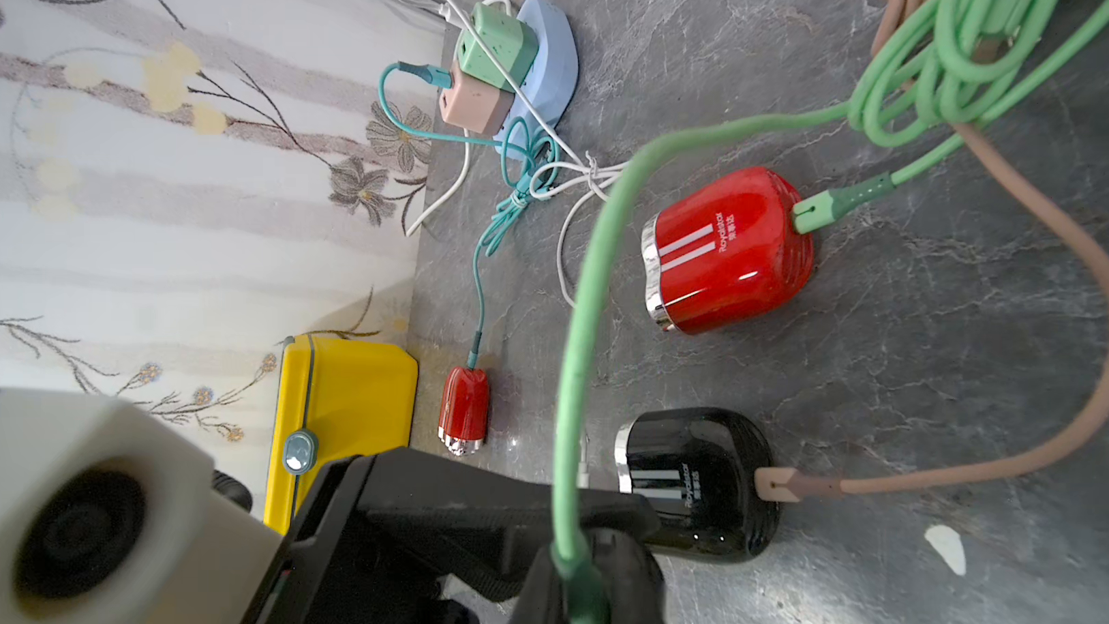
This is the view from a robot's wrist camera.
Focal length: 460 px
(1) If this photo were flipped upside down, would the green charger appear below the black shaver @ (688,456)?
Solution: yes
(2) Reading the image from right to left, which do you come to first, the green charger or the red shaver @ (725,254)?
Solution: the red shaver
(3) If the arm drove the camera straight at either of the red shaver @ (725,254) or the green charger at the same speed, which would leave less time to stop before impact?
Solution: the red shaver
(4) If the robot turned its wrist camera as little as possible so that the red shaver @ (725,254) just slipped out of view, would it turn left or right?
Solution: left
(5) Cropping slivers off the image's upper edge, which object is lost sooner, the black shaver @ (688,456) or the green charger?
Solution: the green charger
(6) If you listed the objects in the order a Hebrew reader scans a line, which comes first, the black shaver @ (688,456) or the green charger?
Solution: the black shaver
